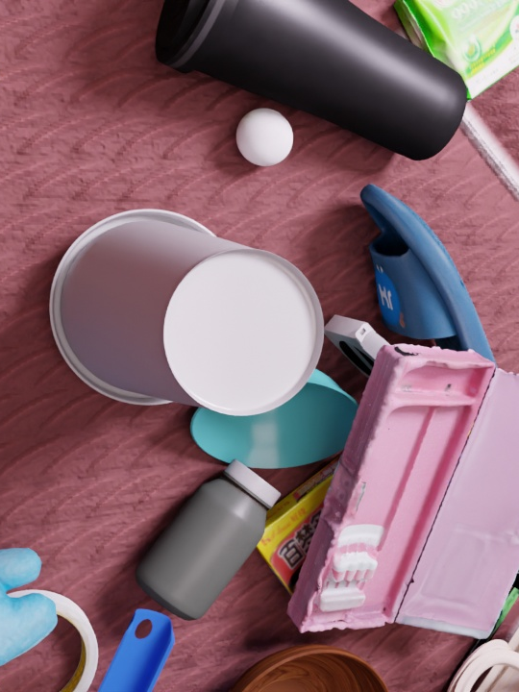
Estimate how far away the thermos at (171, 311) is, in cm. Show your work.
Opposite edges: (50, 311), (322, 311)
True size across the view ~ 16.1 cm
Size in the image = 322 - 50 = 272 px
Focal length ~ 880 px
Distance from the camera = focal length * true size / size in the image = 880 * 16.1 / 272 = 52.1 cm
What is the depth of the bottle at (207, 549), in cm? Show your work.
Opposite edges: (259, 475), (159, 605)
True size across the view ~ 11.7 cm
Size in the image = sqrt((259 - 159)**2 + (605 - 475)**2) = 164 px
Distance from the camera = focal length * true size / size in the image = 880 * 11.7 / 164 = 62.8 cm
